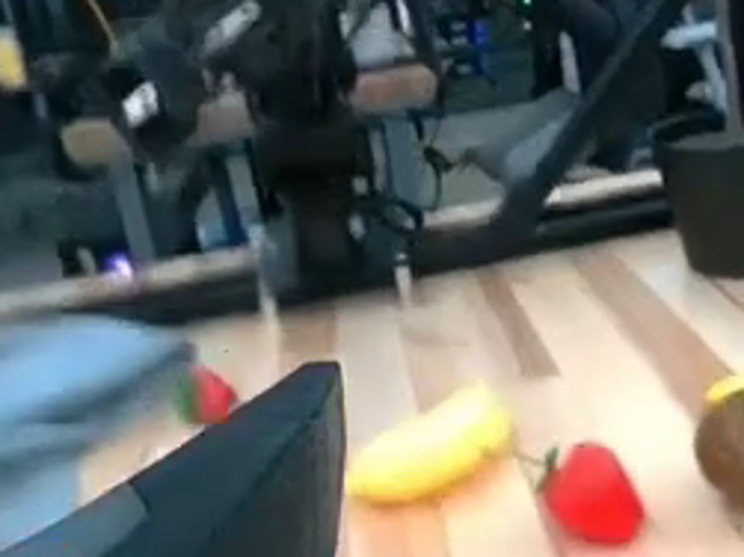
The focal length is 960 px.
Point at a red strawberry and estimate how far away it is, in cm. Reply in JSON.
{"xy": [591, 493], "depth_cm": 40.9}
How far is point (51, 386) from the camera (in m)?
0.583
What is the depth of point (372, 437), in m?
0.540
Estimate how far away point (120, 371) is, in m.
0.611
